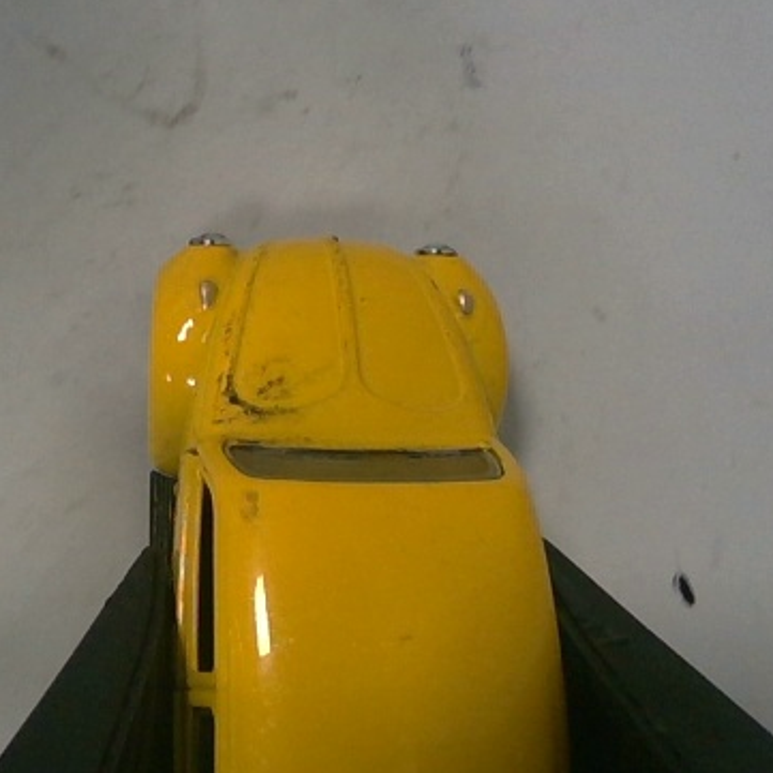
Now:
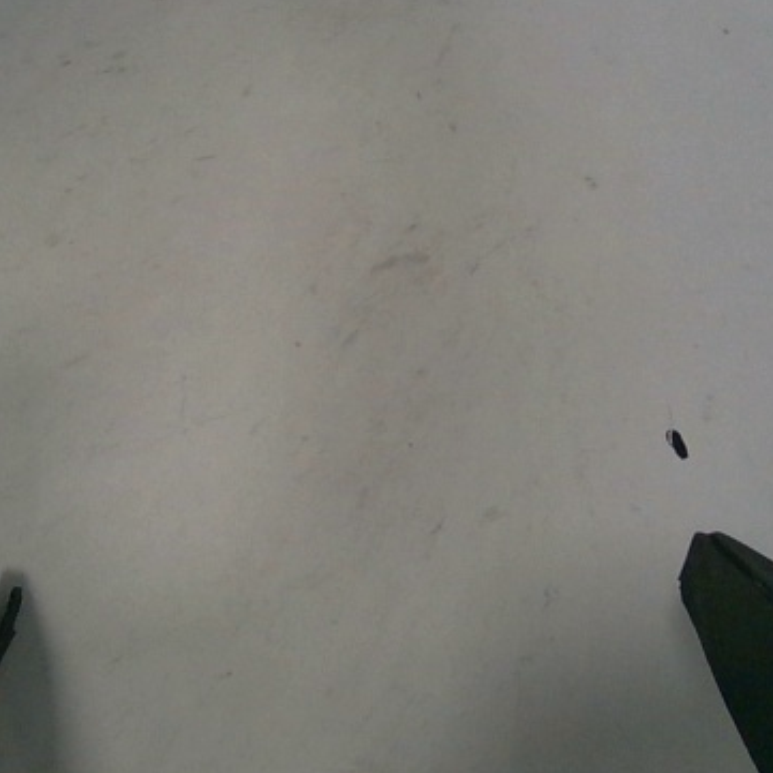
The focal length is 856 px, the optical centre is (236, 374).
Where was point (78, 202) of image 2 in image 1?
[84, 339]
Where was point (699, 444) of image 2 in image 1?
[706, 590]
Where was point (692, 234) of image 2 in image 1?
[702, 367]
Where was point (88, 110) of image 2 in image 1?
[97, 244]
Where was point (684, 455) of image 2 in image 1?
[691, 601]
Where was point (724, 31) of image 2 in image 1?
[735, 154]
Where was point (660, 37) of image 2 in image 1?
[671, 162]
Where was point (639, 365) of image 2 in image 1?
[646, 506]
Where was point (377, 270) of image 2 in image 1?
hidden
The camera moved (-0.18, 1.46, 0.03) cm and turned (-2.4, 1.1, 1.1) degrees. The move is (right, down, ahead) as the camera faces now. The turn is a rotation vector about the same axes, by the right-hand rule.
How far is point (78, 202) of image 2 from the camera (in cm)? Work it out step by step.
Same point in image 1: (84, 339)
Lens distortion: small
Without the rotation = (84, 339) rotated by (2.4, -1.1, -1.1) degrees = (66, 306)
Shift in y = 306 − 202 = 104 px
Pixels from centre = 306 − 374 = -68 px
Depth = (focal length × move down − pixels from centre × move ahead) / shift = (856 × 1.46 − (-68) × 0.03) / 104 = (1249.76 − (-2.04)) / 104 = 1251.8 / 104 = 12.0 cm
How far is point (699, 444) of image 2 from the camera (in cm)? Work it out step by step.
Same point in image 1: (706, 590)
Lens distortion: small
Without the rotation = (706, 590) rotated by (2.4, -1.1, -1.1) degrees = (684, 542)
Shift in y = 542 − 444 = 98 px
Pixels from centre = 542 − 374 = 168 px
Depth = (focal length × move down − pixels from centre × move ahead) / shift = (856 × 1.46 − 168 × 0.03) / 98 = (1249.76 − 5.04) / 98 = 1244.72 / 98 = 12.7 cm
